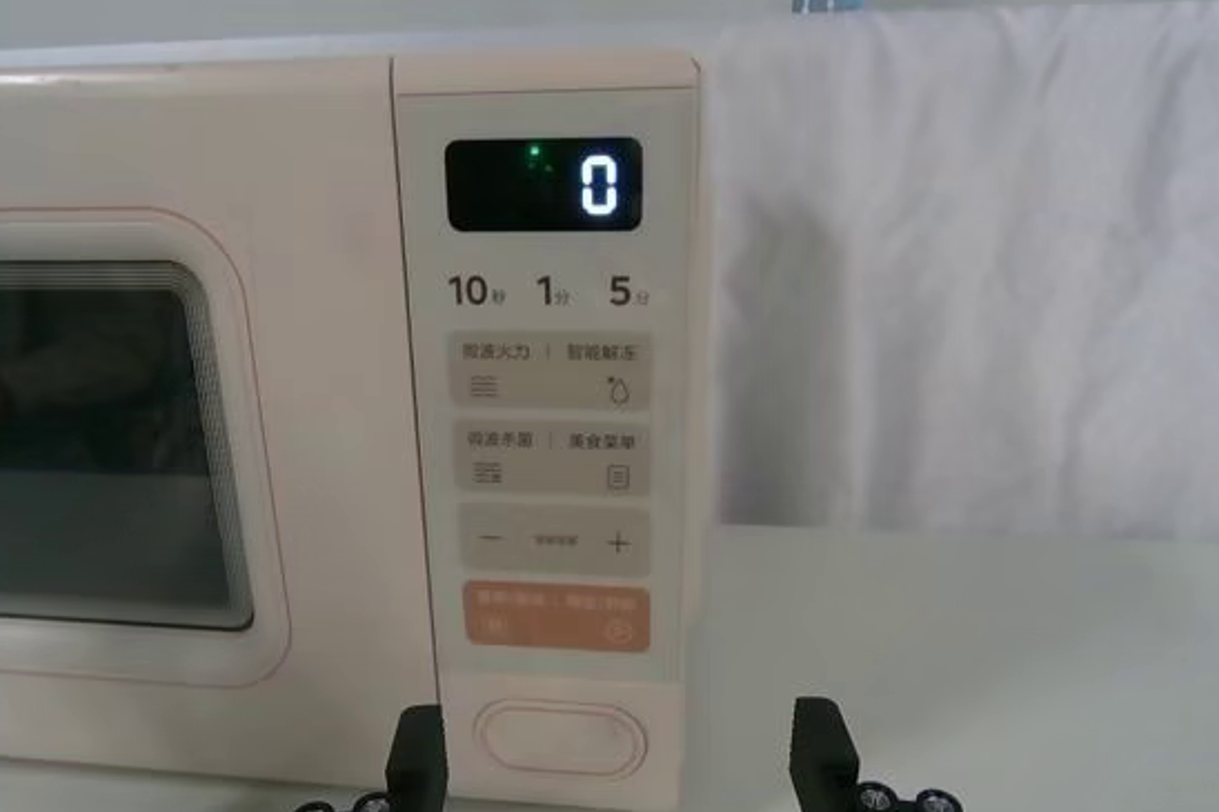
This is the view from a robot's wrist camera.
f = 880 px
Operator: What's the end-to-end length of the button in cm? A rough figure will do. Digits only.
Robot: 6
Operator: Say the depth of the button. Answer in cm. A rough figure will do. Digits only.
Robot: 29
